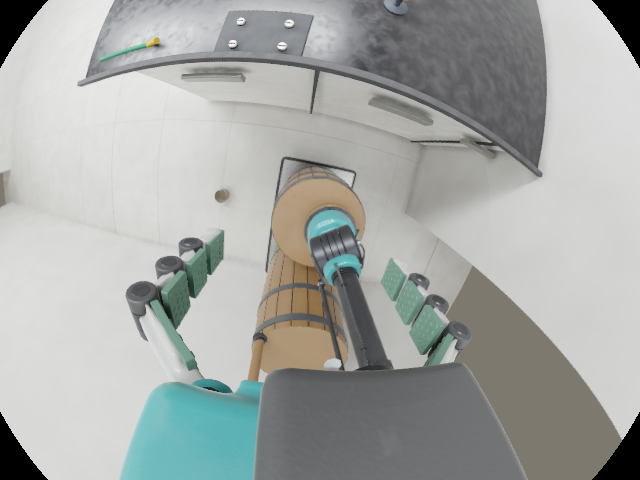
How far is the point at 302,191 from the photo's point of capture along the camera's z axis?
0.767 meters

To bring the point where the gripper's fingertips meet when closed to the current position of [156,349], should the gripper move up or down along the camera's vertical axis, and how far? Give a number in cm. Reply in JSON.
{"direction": "down", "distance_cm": 2.4}

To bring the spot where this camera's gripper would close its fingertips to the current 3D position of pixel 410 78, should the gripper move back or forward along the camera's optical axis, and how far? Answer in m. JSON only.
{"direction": "forward", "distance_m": 0.256}

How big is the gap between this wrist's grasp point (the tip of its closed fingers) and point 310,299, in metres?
0.665

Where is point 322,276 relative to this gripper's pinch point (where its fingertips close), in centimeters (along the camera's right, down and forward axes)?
(1.6, 9.2, 47.1)

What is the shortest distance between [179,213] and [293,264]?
45.36 inches

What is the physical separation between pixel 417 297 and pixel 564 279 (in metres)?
0.774

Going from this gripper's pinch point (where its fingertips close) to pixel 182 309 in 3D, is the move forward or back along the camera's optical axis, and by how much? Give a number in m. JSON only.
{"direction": "back", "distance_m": 0.064}

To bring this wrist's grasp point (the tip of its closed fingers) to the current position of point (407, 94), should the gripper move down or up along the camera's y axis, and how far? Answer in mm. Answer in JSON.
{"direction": "up", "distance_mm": 353}

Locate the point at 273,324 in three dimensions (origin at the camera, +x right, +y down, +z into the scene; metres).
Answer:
(-0.154, 0.280, 0.678)

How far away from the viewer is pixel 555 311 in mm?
379

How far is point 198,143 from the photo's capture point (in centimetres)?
129.5

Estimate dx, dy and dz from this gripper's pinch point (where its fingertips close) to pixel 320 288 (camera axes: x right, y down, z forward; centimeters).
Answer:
(1.0, 13.2, 49.1)

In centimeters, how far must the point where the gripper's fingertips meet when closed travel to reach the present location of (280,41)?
51.5

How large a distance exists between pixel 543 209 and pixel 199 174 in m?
1.944

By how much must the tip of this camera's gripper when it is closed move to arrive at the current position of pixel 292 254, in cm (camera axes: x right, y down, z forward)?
(-10.1, 4.5, 71.4)

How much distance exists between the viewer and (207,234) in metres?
0.123

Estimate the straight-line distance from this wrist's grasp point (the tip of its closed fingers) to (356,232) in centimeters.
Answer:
55.3

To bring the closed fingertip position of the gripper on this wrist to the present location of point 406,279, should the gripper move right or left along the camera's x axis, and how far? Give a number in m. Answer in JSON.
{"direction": "right", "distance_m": 0.065}

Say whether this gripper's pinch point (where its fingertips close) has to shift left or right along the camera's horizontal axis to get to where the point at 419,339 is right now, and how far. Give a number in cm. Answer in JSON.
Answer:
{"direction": "right", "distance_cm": 6.1}
